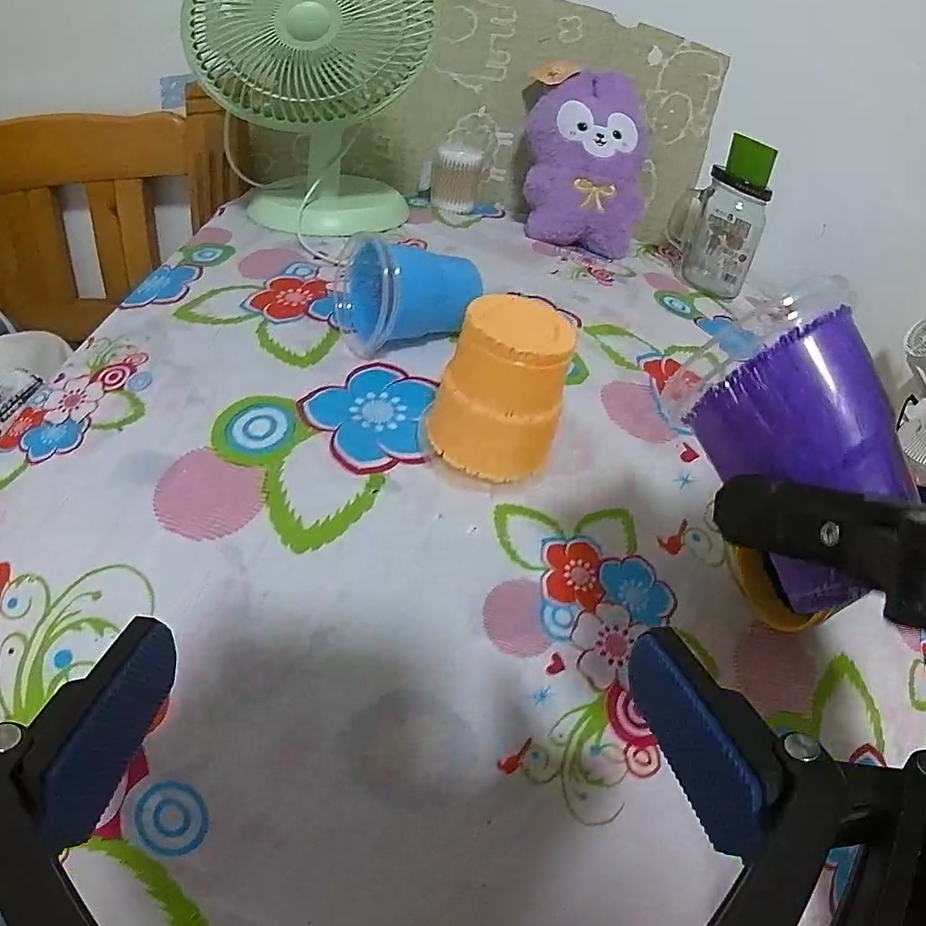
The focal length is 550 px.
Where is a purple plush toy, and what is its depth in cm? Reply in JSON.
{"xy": [585, 157], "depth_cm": 47.6}
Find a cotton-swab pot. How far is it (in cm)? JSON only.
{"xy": [461, 179], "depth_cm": 55.6}
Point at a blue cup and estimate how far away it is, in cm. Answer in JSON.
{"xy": [403, 294], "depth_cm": 31.1}
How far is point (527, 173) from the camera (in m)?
0.526
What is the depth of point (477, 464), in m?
0.262
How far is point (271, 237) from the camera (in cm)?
48.5
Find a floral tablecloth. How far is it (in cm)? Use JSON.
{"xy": [305, 646], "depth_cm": 20.3}
